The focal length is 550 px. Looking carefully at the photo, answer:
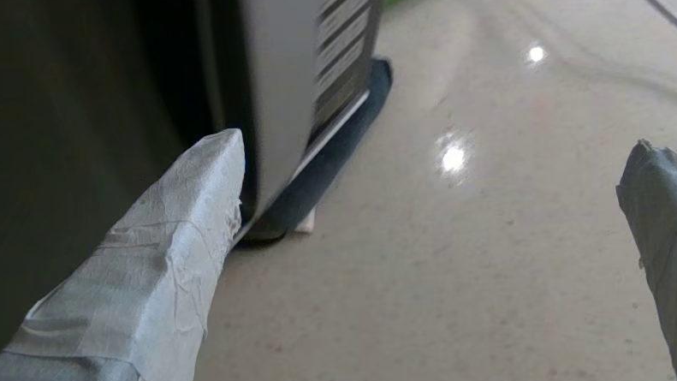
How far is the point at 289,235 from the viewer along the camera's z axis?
0.353m

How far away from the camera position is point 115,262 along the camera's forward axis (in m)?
0.090

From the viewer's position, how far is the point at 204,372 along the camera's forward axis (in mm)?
304

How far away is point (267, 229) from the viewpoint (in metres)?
0.334

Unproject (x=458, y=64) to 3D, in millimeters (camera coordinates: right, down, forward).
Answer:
(98, -102, 442)

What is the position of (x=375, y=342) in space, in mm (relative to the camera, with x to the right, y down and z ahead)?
(22, 87, 318)

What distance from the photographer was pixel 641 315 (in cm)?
34.4

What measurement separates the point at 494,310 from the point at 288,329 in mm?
125

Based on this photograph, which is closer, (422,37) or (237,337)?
(237,337)

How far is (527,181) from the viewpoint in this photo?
388 millimetres

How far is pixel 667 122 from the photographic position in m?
0.433

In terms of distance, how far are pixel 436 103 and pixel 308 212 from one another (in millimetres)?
141

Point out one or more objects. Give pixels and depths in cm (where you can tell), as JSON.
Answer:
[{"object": "white cable", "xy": [660, 7]}, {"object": "curved silver strip", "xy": [269, 19], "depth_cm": 16.8}]

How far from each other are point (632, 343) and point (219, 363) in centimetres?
25.0

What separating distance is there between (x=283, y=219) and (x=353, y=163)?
7.4 centimetres

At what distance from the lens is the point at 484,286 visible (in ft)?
1.124

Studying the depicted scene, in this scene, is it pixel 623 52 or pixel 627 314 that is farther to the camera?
pixel 623 52

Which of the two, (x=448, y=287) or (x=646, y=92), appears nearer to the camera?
(x=448, y=287)
